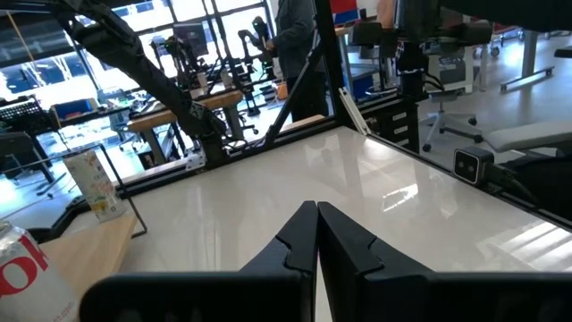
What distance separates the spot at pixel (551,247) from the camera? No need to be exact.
The distance from the camera to the spot at pixel (551,247) is 31cm.
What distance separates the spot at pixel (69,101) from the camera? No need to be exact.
The distance from the camera to the spot at pixel (69,101) is 303cm.
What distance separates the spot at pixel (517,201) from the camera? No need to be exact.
The distance from the camera to the spot at pixel (517,201) is 39cm.
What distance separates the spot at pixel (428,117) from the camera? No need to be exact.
The distance from the camera to the spot at pixel (428,117) is 275cm.
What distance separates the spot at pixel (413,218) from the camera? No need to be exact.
The distance from the camera to the spot at pixel (413,218) is 41cm.
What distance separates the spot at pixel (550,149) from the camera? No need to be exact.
The distance from the camera to the spot at pixel (550,149) is 57cm.
